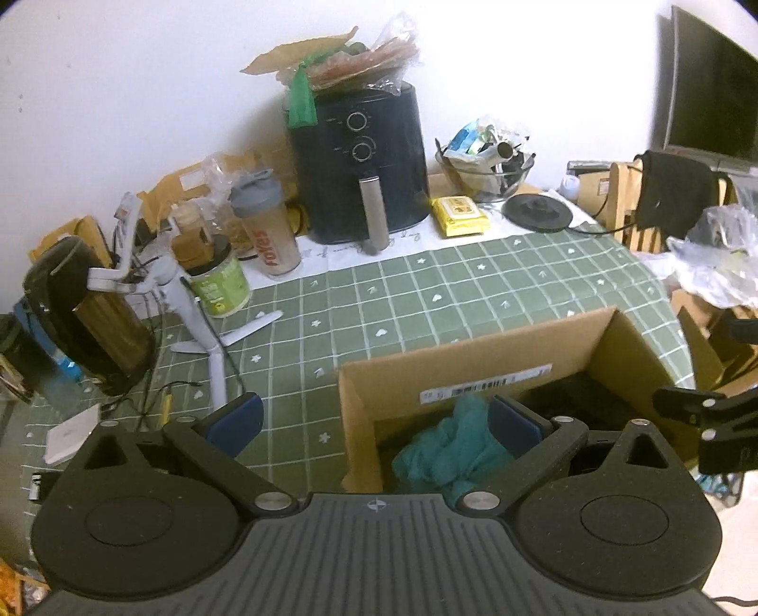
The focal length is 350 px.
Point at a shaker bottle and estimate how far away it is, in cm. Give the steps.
Pixel: (269, 227)
Edges: (245, 231), (287, 216)
Span in the image = √((287 - 245)² + (231 - 216)²) = 45 px
Real span ≈ 7.5 cm
Distance = focal length × real span / span in the image = 350 × 7.5 / 45 = 58.3 cm
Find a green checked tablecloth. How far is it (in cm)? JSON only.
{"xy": [427, 289], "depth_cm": 56.9}
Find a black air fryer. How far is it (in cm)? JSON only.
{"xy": [360, 156], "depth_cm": 55.0}
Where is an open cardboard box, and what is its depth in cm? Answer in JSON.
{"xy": [474, 360], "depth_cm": 28.6}
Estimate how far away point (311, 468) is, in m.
0.39
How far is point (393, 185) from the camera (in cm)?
61.2
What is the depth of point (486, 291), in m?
0.55
